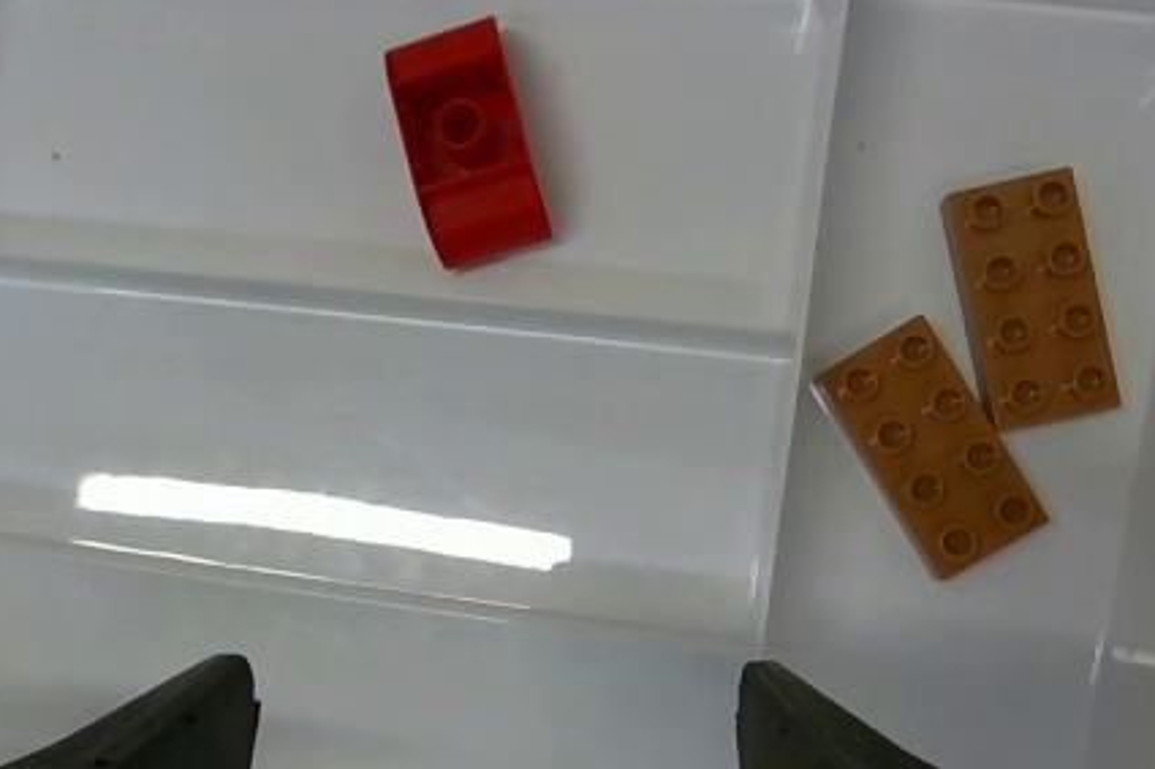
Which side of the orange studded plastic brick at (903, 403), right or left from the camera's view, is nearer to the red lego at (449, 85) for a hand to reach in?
Left.
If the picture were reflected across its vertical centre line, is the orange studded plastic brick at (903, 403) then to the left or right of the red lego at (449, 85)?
Left.
